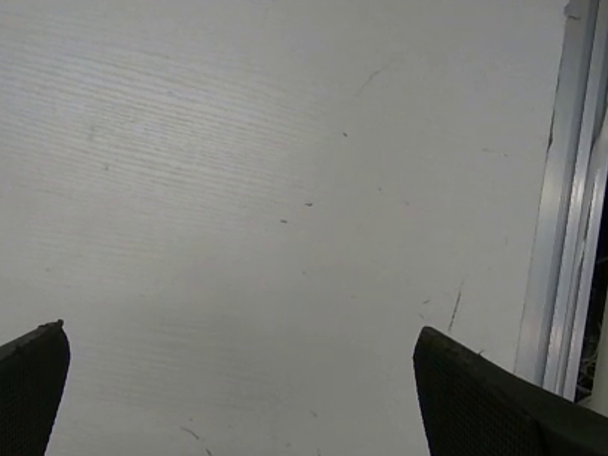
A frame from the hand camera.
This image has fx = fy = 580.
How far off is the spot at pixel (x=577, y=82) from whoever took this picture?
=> 18.6 in
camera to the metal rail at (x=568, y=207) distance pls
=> 18.3 in
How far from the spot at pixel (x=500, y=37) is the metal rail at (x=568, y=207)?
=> 5.5 in
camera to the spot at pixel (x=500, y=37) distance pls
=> 18.0 in
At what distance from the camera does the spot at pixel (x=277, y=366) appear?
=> 16.0 in
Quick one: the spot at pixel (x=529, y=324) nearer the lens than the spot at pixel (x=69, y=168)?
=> No
